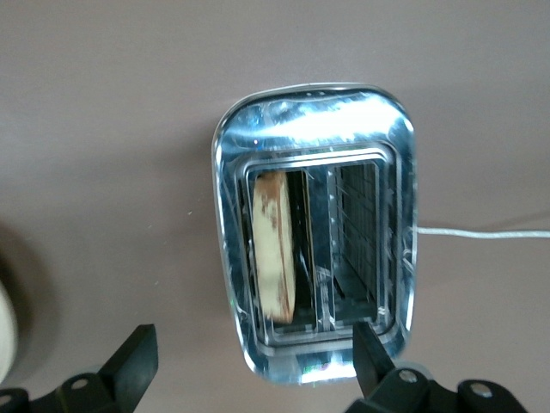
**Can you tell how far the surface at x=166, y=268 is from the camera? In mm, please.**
446

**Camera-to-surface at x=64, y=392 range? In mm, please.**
100

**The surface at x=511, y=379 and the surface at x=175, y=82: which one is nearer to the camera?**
surface at x=175, y=82

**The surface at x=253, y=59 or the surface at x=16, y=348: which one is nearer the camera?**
surface at x=253, y=59

